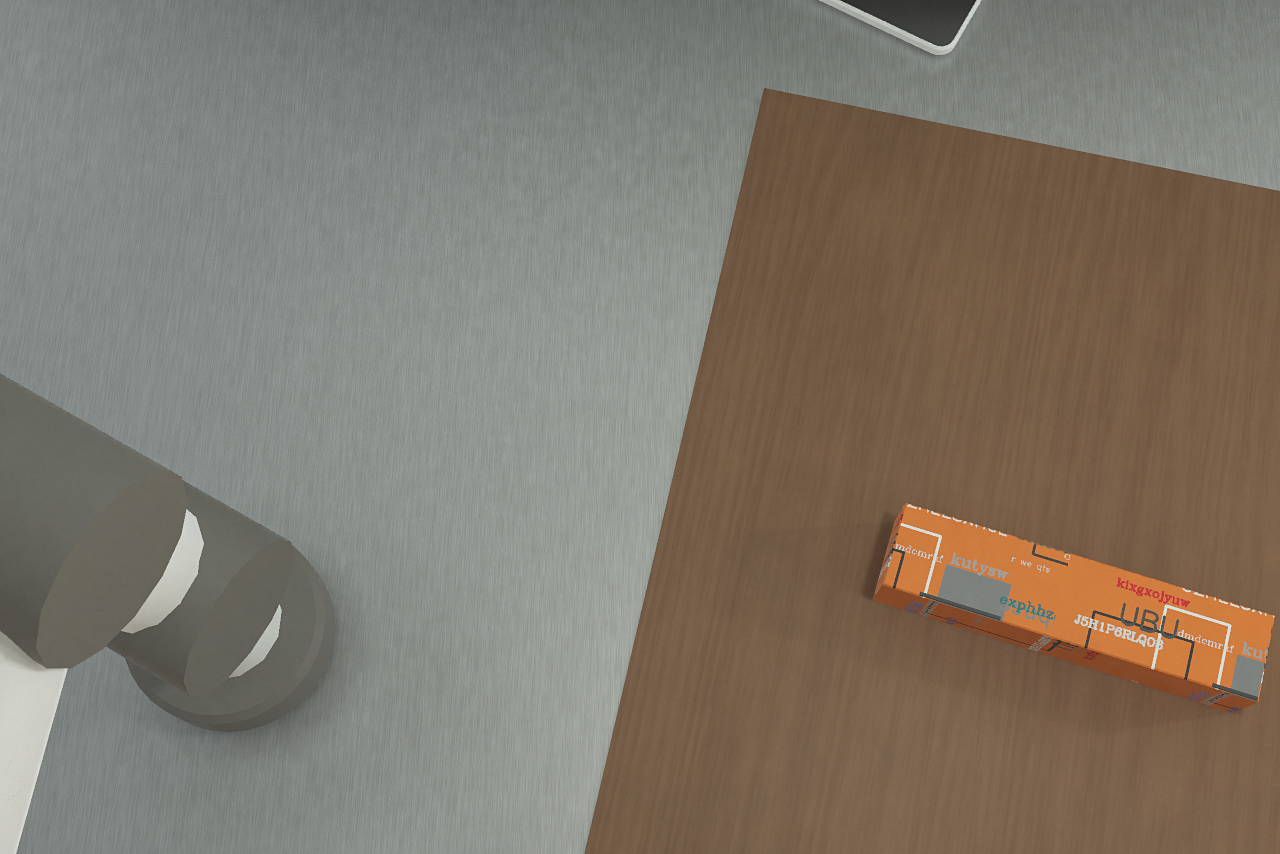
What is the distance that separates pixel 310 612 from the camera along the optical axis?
79.7 centimetres

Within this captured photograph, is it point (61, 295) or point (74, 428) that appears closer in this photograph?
point (74, 428)

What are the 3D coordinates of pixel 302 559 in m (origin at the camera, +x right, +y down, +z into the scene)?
(-0.178, 0.070, 0.809)

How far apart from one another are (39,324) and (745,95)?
440mm

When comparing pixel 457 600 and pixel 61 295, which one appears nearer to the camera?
pixel 457 600

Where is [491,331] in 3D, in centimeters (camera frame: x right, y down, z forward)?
(-8.6, -5.5, 88.7)

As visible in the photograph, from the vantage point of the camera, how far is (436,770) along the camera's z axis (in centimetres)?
80.5

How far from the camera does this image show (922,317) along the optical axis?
888 mm

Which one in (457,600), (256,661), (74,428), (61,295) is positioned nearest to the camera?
(74,428)

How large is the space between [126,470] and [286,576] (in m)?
0.193

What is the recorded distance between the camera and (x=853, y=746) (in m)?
0.807

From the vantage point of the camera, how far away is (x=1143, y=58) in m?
0.947

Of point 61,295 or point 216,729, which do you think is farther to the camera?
point 61,295

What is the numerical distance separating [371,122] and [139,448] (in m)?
0.240

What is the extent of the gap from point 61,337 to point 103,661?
19.4cm

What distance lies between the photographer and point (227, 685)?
0.785 metres

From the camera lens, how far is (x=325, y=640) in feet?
2.636

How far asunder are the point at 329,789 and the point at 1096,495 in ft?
1.463

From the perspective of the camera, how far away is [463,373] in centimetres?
87.9

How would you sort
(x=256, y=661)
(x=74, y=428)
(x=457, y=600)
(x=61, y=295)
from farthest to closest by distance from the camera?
(x=61, y=295)
(x=457, y=600)
(x=256, y=661)
(x=74, y=428)

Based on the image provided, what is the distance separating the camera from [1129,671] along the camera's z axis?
31.55 inches

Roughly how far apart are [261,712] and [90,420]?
8.23 inches

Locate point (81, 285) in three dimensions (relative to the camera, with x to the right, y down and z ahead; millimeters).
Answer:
(-327, -83, 897)
